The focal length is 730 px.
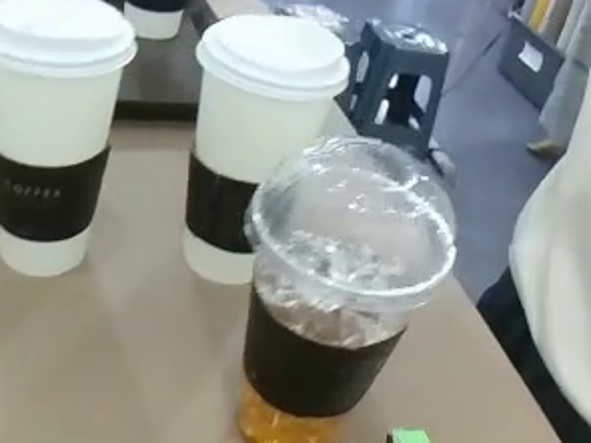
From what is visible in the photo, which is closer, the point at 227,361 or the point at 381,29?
the point at 227,361

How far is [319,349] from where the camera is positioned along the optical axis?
1.033ft

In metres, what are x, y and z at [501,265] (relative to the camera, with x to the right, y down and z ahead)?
(0.648, 0.136, 2.210)

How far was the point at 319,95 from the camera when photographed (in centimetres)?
39.7

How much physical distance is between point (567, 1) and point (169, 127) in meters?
3.076

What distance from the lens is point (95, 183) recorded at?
42.9cm

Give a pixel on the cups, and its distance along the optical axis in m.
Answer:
(313, 303), 0.299 m

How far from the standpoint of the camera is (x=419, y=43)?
242.7cm

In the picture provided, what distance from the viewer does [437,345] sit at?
0.491 m

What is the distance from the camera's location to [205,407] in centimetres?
40.0

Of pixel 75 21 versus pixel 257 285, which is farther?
pixel 75 21

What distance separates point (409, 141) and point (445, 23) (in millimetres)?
1765

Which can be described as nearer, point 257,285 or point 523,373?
point 257,285

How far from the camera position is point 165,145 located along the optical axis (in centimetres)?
60.6

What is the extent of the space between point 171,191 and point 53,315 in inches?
6.42

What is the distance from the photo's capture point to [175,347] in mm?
430

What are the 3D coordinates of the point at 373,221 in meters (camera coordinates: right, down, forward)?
(0.032, 0.000, 0.294)

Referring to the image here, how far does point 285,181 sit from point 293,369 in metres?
0.086
